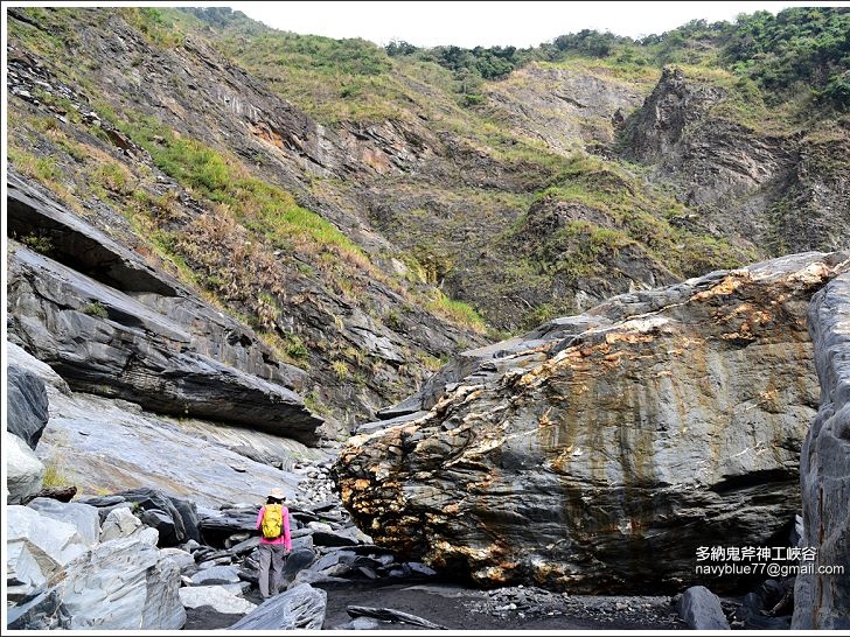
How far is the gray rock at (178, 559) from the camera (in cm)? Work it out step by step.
Endpoints: (165, 548), (190, 574)
Physical span ≈ 37.1 cm
Span in pixels = sqrt((190 - 165)^2 + (574 - 548)^2) = 36 px
Focal length ≈ 650 px
Depth = focal length * physical span / span in pixels = 650 * 37.1 / 36 = 669.9 cm
